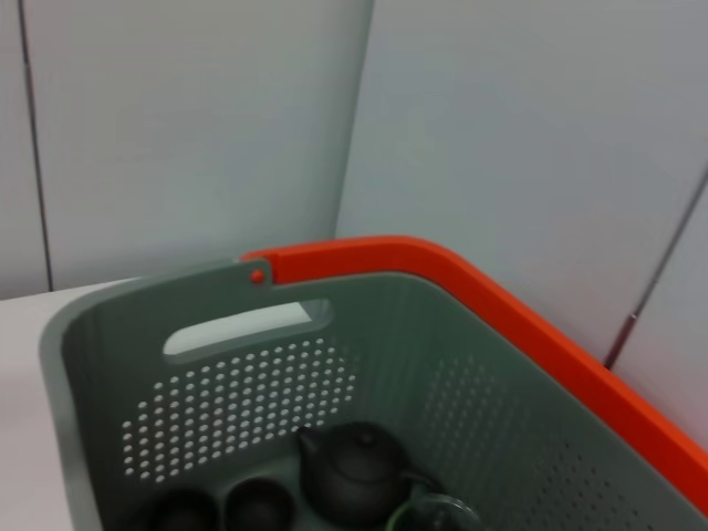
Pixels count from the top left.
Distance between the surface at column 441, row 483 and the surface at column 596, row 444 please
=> 152 mm.
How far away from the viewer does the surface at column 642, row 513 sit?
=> 358 mm.
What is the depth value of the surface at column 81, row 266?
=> 652 mm.
